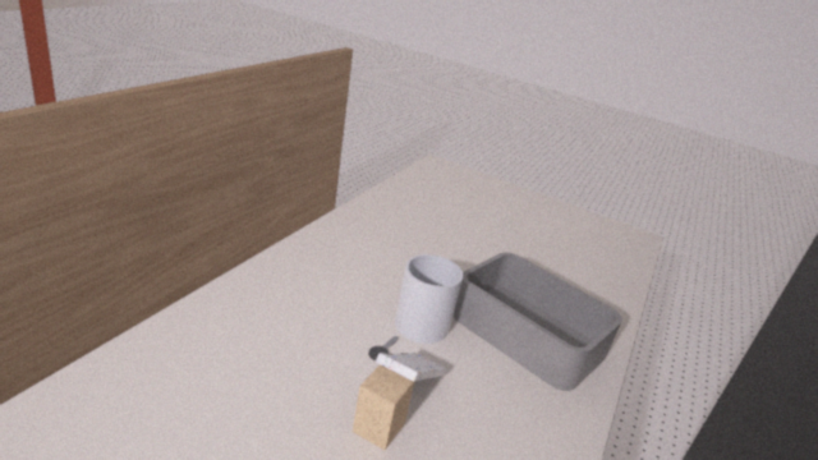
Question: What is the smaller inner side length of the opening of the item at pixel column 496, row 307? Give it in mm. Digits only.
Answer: 116

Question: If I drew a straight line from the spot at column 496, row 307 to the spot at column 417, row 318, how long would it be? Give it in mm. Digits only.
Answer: 105

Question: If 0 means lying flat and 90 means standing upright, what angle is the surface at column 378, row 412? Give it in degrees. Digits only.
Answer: 90

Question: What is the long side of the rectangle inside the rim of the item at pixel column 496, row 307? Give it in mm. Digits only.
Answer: 184

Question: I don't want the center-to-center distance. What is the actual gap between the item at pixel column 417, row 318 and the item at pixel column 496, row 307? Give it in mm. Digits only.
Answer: 15

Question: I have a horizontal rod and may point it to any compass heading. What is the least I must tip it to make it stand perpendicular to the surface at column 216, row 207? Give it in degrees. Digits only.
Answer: 0

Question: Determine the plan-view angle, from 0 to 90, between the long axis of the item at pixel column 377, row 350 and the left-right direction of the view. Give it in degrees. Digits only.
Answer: 48

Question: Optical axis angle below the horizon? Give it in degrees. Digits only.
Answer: 29

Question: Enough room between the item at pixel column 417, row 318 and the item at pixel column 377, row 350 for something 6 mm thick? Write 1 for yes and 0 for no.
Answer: 1

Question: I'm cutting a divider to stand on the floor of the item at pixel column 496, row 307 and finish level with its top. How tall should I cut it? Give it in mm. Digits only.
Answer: 58

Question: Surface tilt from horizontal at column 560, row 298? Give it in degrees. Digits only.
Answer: 90

